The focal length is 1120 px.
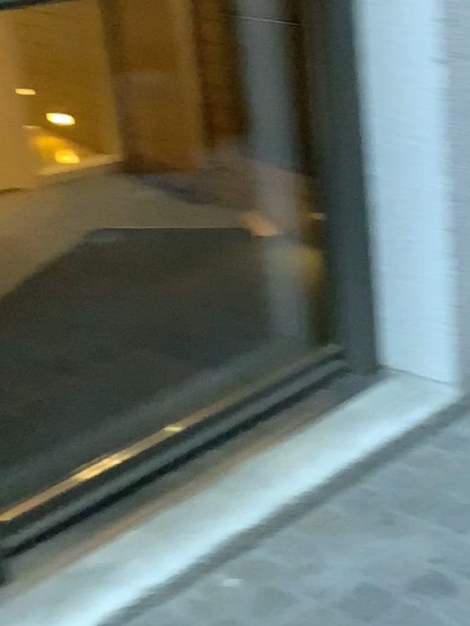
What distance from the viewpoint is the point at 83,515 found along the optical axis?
7.26ft

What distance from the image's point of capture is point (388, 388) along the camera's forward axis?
8.59 feet

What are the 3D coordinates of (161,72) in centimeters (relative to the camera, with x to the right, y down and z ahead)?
(-28, -93, 433)

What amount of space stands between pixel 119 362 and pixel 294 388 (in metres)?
0.60

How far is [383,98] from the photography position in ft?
7.97

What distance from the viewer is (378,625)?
1.94 meters

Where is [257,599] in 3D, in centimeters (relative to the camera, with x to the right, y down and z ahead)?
(4, 51, 203)

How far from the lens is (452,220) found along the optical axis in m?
2.46

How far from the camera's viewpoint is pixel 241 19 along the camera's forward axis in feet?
12.4

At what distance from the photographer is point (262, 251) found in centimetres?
365

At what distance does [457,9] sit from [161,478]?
1156mm

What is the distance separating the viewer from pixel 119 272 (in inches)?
145

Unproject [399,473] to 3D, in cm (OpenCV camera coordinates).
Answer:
(35, 34, 241)

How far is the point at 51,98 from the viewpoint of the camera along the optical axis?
15.5 feet
